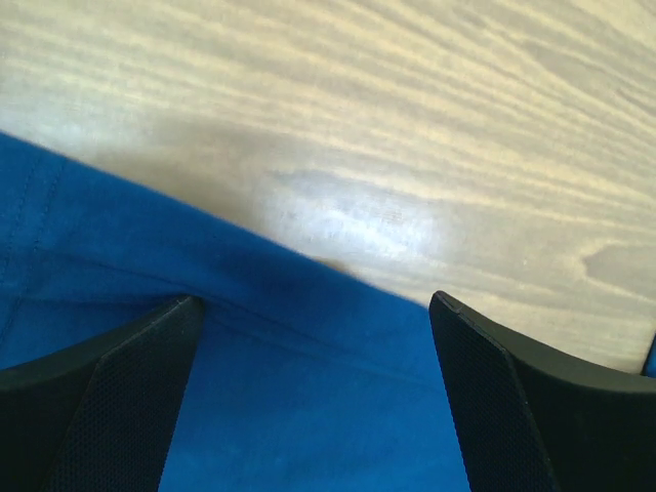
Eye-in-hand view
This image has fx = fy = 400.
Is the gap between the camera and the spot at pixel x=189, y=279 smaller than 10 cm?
no

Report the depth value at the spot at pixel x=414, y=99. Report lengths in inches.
6.9 in

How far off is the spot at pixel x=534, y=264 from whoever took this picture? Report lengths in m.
0.218 m

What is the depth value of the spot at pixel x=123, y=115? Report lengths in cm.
13.6 cm

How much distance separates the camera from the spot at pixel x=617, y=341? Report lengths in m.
0.257 m

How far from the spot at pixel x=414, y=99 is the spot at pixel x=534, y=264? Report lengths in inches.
4.5 in

